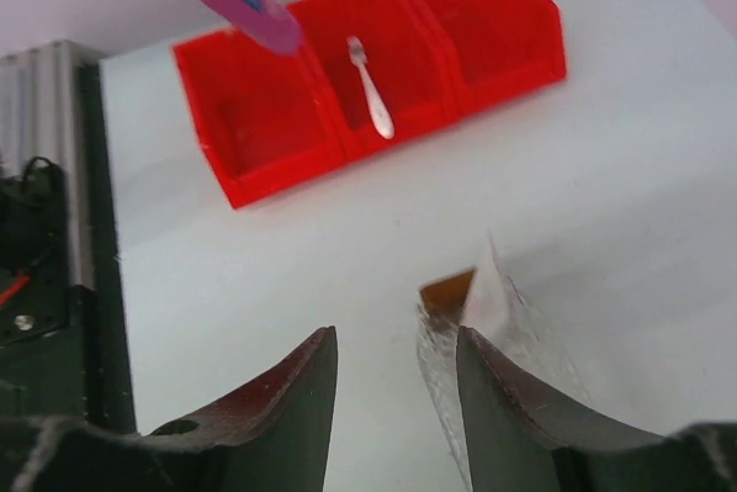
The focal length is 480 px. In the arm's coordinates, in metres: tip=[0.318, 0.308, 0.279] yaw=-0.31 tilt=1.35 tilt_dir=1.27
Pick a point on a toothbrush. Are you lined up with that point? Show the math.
Toothbrush: pixel (382, 120)
Where the gripper would land, going straight down: (420, 449)
Offset right in the image: about -0.026 m
Offset up in the image: about 0.287 m
Image right, in the arm's axes = (cos(yaw), sin(yaw)) = (cos(-0.31), sin(-0.31)) = (0.952, -0.305)
Image up, in the arm's axes = (-sin(yaw), cos(yaw)) = (0.305, 0.952)
Move = offset right * image right + offset up * image up = -0.026 * (0.952, -0.305) + 0.287 * (0.305, 0.952) = (0.063, 0.281) m
Goal = tip + move = (0.318, 0.308) + (0.063, 0.281) = (0.381, 0.589) m
Length of the move = sqrt(0.063^2 + 0.281^2) = 0.288 m
Lined up (within 0.02 m)? 0.288 >= 0.02, so no
